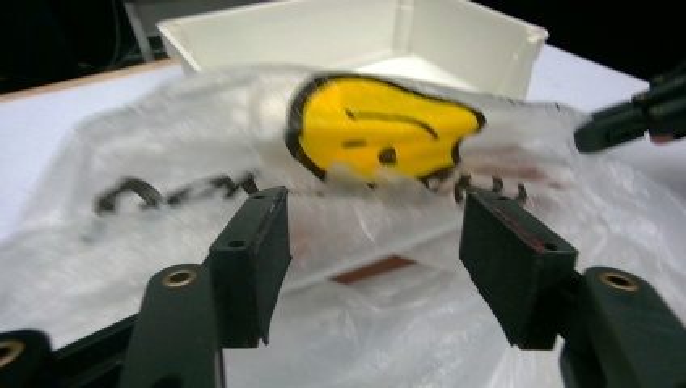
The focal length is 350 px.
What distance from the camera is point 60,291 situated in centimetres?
20.6

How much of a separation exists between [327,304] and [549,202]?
0.188 m

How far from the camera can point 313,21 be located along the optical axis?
0.378m

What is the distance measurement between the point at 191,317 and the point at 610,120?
29.3 cm

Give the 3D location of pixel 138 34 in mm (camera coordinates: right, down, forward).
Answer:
(-807, -630, 1372)

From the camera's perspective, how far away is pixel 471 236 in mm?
97

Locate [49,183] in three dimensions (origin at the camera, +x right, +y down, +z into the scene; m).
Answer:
(-0.225, -0.008, 0.267)

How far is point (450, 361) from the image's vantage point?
18.9 centimetres

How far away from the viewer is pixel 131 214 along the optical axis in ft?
0.789

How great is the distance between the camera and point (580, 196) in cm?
28.2

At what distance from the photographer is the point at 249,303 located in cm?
7.2

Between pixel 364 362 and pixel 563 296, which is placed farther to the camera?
pixel 364 362

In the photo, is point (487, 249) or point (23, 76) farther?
point (23, 76)

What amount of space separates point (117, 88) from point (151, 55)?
4.208 ft

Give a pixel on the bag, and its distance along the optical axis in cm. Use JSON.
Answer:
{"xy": [162, 243], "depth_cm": 22.9}

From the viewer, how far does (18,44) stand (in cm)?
108.2

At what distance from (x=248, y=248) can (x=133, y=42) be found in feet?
5.653

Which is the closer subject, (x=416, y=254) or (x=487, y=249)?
(x=487, y=249)
